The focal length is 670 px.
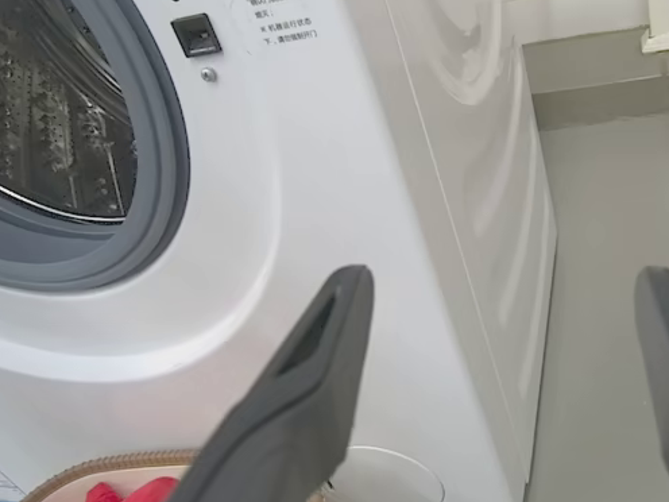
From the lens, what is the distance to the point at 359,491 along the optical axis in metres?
0.568

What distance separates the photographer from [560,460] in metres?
0.590

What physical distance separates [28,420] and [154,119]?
0.357m

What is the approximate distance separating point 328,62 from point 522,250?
362mm

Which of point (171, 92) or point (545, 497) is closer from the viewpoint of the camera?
point (171, 92)

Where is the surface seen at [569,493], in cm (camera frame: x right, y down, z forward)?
(19.8, 20.7, 56.2)

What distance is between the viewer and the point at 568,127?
104.0cm

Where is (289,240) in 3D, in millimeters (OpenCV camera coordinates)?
(-27, -7, 422)

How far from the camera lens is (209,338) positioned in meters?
0.522

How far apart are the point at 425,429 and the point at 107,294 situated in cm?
25.6

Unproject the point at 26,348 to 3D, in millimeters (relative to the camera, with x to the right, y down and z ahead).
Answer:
(-245, 76, 610)

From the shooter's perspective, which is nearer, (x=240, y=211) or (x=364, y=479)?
(x=240, y=211)

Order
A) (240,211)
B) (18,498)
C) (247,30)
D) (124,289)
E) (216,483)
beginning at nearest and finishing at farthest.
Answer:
1. (216,483)
2. (247,30)
3. (240,211)
4. (124,289)
5. (18,498)

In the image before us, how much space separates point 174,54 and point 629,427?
0.489 metres

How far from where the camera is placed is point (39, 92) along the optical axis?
742 millimetres

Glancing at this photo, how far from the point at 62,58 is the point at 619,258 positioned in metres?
0.673

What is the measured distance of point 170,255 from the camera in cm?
49.6

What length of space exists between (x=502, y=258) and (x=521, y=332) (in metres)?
0.082

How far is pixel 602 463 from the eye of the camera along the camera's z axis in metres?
0.571

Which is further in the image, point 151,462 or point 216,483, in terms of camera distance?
point 151,462

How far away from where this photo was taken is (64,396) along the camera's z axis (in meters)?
0.612

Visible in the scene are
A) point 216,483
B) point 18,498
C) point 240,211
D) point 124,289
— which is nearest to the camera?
point 216,483

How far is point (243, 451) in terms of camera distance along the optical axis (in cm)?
7.4
